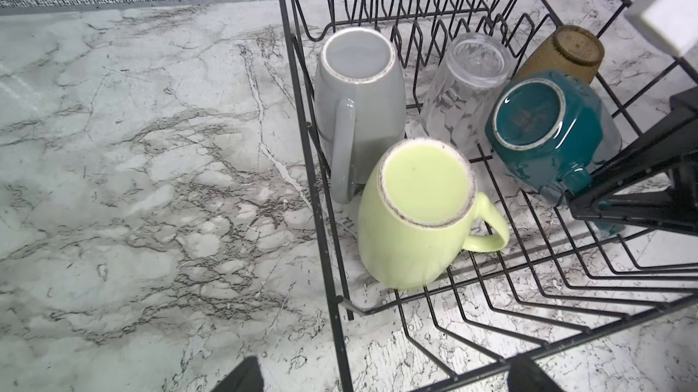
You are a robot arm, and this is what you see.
<question>If I push the dark teal mug at (545, 132) from its right side, will it move toward the centre or away from the centre of the photo?</question>
<answer>toward the centre</answer>
<question>If y coordinates were measured upward from the bottom edge of the photo, which of the grey mug at (360, 86) or the pale yellow-green mug at (421, 206) would have the smaller y?</question>
<answer>the pale yellow-green mug</answer>
<question>Which way would a fan aimed from the pale yellow-green mug at (421, 206) at the dark teal mug at (545, 132) push the air, left or right as seen by the camera?</question>
<answer>right</answer>
